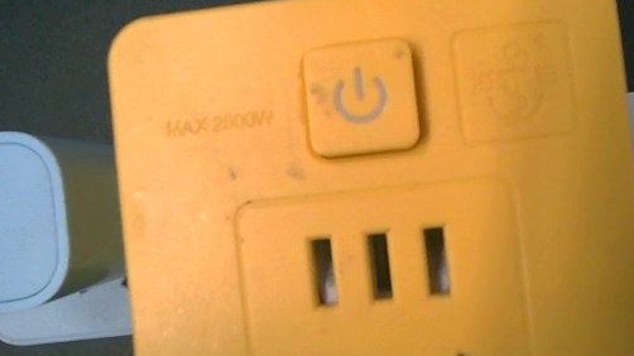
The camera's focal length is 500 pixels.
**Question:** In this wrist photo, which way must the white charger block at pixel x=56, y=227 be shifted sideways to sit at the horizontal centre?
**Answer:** right

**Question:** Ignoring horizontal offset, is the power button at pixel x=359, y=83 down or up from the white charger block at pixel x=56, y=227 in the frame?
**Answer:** up

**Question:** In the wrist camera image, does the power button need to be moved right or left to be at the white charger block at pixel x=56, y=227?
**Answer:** left

